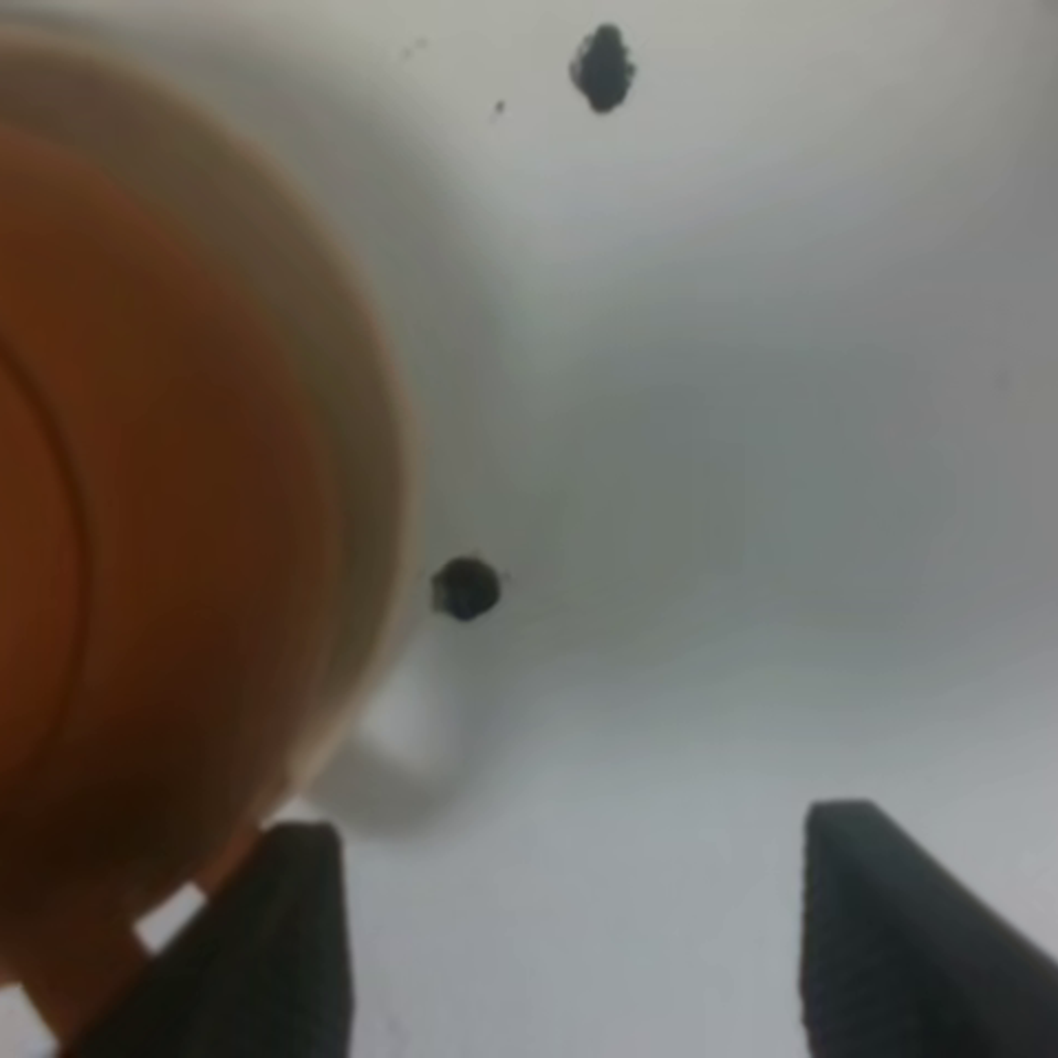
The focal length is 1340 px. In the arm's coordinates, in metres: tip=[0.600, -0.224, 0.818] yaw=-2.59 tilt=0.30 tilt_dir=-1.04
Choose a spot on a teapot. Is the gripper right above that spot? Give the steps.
Teapot: at (3, 549)
Where the gripper would land: (513, 713)
Offset right in the picture: about -0.045 m
Offset up in the picture: about 0.029 m
Picture right, in the arm's axes = (cos(yaw), sin(yaw)) = (cos(-2.59), sin(-2.59)) = (-0.852, -0.524)
Picture up, in the arm's axes = (-sin(yaw), cos(yaw)) = (0.524, -0.852)
Move = offset right * picture right + offset up * picture up = -0.045 * (-0.852, -0.524) + 0.029 * (0.524, -0.852) = (0.054, -0.001) m
Goal = tip + move = (0.600, -0.224) + (0.054, -0.001) = (0.654, -0.225) m
Length of the move = sqrt(0.054^2 + (-0.001)^2) = 0.054 m
Lined up (within 0.02 m)? 0.054 >= 0.02, so no
